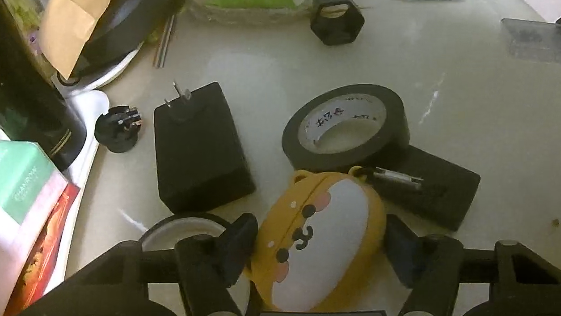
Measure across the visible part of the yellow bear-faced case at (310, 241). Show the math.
Actual size: about 4.7 cm
Opposite edges: (263, 220), (370, 269)
Apparent size = sqrt((370 - 263)^2 + (269 - 220)^2) = 118 px
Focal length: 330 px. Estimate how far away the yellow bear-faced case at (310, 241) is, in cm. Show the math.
Depth = focal length * actual size / apparent size = 330 * 4.7 / 118 = 13.1 cm
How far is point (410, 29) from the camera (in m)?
0.285
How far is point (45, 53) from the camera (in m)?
0.237
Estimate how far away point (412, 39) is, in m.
0.275
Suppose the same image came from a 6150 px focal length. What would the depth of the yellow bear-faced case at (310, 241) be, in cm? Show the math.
Depth = focal length * actual size / apparent size = 6150 * 4.7 / 118 = 245.0 cm
